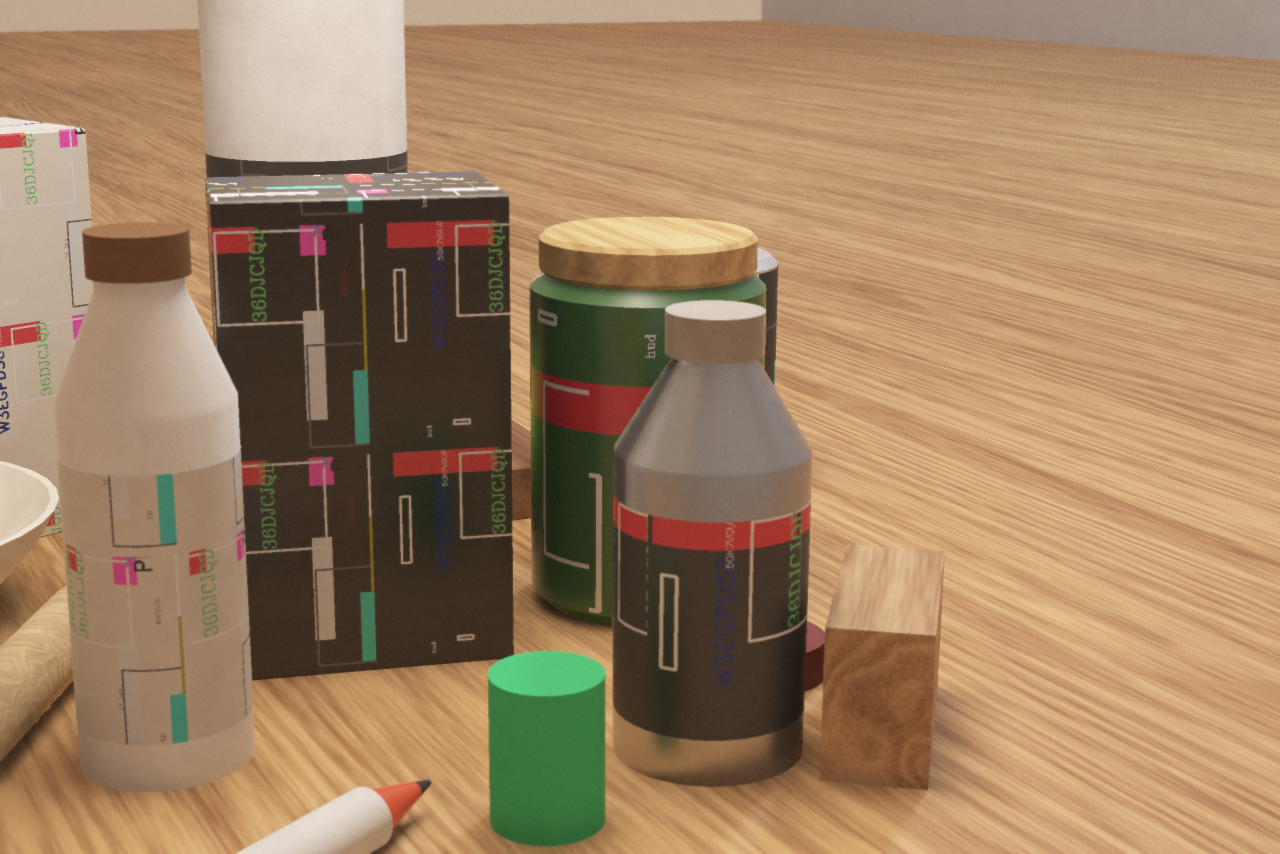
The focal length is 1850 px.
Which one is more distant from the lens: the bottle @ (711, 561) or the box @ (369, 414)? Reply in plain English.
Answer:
Farther: the box
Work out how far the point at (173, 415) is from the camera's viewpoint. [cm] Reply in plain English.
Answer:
The point at (173, 415) sits about 52.6 cm away.
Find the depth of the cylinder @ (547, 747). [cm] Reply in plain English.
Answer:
About 51.2 cm.
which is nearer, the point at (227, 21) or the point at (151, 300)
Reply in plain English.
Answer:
I'd say the point at (151, 300).
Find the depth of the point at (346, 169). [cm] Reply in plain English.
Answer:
That's 78.5 cm.
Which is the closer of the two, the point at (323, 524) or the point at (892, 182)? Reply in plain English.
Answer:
The point at (323, 524) is in front.
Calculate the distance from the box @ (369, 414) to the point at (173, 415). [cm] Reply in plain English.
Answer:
About 10.3 cm.
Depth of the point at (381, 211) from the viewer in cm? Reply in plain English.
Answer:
Looks like 60.4 cm.
